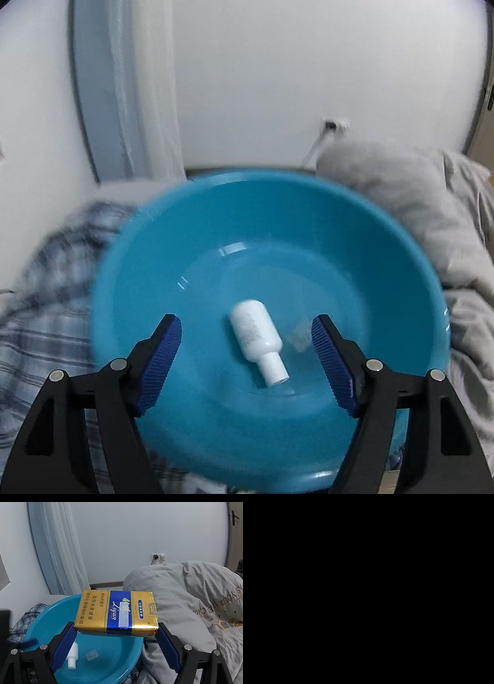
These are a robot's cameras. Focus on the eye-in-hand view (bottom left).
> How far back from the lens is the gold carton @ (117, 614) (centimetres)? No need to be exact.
11 cm.
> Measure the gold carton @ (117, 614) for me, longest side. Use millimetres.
My estimate is 83 mm.
